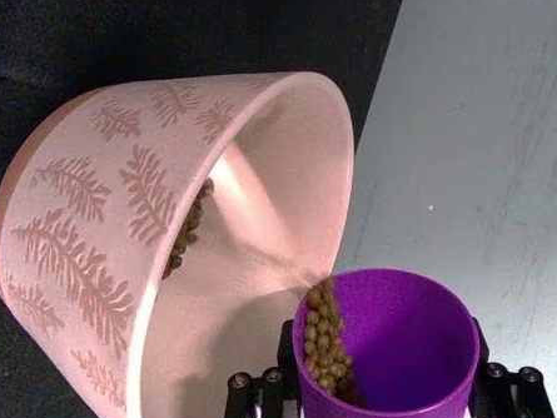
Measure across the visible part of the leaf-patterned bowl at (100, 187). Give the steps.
True span: about 10.0 cm
Edges: (70, 382), (256, 75)
Apparent span = sqrt((256 - 70)^2 + (382 - 75)^2) = 359 px
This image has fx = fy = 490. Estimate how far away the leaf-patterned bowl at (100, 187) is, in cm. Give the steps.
Distance from the camera = focal length * true span / apparent span = 490 * 10.0 / 359 = 13.6 cm
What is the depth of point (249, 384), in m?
0.14
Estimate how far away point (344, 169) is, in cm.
21.5
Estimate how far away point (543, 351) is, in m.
0.66
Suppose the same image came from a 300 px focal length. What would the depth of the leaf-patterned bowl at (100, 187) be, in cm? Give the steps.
Distance from the camera = focal length * true span / apparent span = 300 * 10.0 / 359 = 8.4 cm
